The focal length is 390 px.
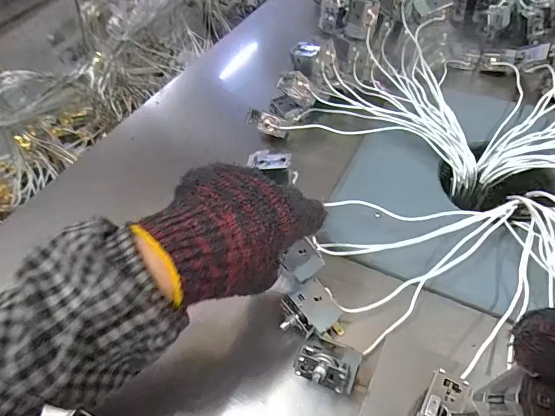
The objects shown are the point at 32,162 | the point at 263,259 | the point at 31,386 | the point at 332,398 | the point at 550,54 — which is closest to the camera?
the point at 31,386

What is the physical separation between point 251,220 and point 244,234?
12 millimetres

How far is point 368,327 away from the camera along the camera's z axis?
353 millimetres

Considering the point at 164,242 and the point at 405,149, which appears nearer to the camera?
the point at 164,242

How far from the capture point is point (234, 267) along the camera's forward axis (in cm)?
24.9

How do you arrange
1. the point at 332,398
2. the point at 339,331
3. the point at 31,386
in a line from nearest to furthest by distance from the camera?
1. the point at 31,386
2. the point at 332,398
3. the point at 339,331

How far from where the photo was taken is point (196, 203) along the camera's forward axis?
0.26 metres

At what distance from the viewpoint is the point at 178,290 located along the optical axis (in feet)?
0.76

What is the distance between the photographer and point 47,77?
2.299 feet

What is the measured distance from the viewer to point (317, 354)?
0.30m

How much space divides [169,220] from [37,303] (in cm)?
8.3

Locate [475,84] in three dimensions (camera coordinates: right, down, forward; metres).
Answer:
(0.308, -0.192, 0.590)

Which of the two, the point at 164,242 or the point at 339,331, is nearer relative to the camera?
the point at 164,242

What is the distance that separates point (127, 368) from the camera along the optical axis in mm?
258

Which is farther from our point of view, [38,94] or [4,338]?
[38,94]

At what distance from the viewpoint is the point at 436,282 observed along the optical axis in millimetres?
365

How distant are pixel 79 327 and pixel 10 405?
62 millimetres

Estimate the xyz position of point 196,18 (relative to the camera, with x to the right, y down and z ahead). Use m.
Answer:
(-0.212, -0.497, 1.029)

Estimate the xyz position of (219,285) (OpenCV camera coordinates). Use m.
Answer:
(-0.037, 0.050, 0.247)

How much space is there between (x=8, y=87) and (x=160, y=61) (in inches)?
18.78

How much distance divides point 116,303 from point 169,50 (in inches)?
39.88

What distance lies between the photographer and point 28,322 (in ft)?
0.70

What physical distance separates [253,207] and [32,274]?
0.13 m
